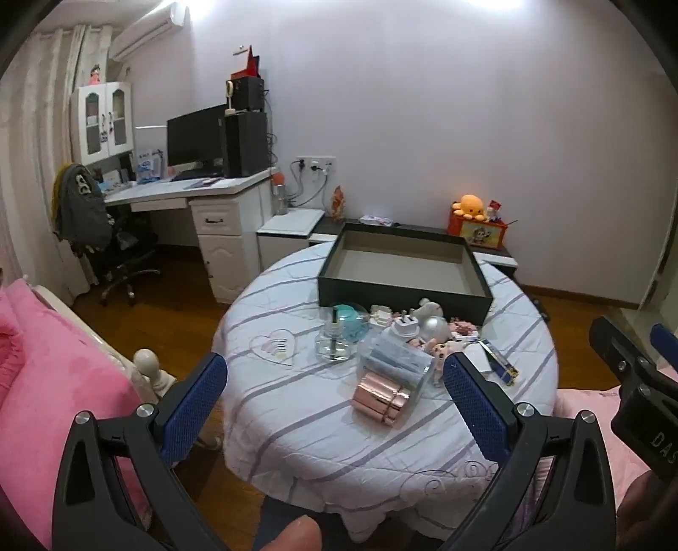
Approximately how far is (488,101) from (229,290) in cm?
193.0

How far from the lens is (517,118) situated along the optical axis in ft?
3.47

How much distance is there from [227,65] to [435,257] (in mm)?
1792

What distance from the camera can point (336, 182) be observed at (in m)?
1.54

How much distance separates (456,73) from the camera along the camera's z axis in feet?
3.35

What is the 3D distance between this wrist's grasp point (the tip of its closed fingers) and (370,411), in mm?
161

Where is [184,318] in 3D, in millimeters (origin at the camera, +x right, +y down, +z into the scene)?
(-903, 237, 1398)

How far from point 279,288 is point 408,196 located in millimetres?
1293

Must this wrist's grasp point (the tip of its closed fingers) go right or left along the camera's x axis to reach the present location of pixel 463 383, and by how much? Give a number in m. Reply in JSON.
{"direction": "right", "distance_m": 0.051}

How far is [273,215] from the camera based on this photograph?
1.58m

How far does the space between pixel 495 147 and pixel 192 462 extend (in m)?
2.19

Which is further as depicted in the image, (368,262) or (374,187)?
(374,187)

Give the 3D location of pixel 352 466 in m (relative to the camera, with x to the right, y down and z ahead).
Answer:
(0.020, 0.185, 0.209)

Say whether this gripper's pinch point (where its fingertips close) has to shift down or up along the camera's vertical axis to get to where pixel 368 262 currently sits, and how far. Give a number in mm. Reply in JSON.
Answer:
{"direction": "up", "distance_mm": 70}

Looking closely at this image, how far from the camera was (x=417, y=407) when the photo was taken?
26.3 cm

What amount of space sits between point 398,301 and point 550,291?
203.3 centimetres

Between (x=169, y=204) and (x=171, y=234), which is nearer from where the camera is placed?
(x=169, y=204)

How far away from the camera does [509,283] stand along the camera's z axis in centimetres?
47.7

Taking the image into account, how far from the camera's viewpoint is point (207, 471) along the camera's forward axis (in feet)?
2.28

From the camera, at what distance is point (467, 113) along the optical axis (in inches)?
45.00

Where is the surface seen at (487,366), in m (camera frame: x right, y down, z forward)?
(0.202, 0.113, 0.283)

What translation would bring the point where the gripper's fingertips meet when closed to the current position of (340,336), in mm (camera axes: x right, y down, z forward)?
(9, 37, 193)

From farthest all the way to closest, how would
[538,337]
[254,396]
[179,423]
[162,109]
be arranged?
[162,109]
[538,337]
[254,396]
[179,423]

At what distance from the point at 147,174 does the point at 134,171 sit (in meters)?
0.22

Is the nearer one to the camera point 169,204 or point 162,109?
point 169,204

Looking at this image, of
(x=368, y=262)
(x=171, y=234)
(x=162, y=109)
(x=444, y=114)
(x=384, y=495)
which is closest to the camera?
(x=384, y=495)

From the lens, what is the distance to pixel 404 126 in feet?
4.20
